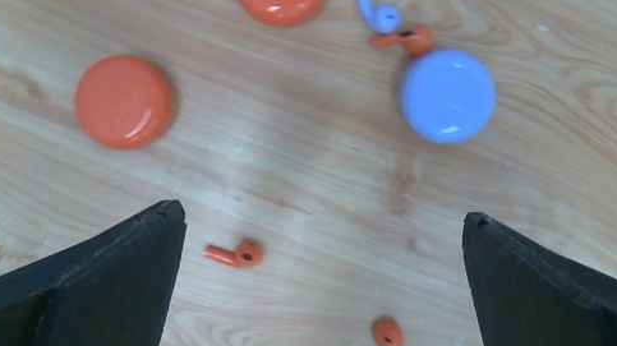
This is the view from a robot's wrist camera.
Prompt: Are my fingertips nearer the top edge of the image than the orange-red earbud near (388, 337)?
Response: Yes.

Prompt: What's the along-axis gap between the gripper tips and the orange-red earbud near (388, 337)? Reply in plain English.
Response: The approach depth from the fingertips to the orange-red earbud near (388, 337) is about 1.9 centimetres.

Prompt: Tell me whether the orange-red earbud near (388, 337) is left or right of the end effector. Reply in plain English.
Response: Relative to my fingers, the orange-red earbud near (388, 337) is on my right.

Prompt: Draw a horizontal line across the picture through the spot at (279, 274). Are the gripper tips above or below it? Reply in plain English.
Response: In the picture, the gripper tips are above the spot at (279, 274).

